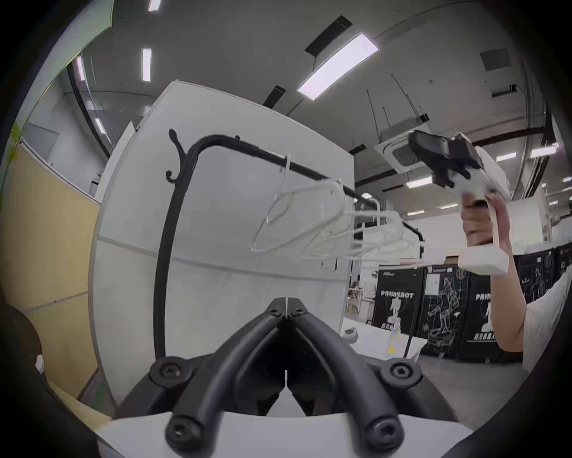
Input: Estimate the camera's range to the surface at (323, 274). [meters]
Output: 0.783 m or so.
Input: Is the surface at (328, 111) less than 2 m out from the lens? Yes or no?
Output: no
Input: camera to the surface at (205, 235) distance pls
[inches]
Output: About 21.8 in from the camera.
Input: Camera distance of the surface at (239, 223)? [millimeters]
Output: 621 mm or so.
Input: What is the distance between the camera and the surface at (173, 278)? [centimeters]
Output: About 47.5 cm from the camera.
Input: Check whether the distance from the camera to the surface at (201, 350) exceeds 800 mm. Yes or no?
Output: no
